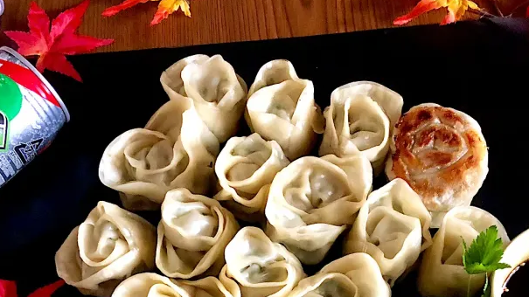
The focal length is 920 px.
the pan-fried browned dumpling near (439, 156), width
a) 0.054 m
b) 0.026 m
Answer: a
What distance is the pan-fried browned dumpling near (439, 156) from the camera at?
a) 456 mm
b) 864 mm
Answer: a
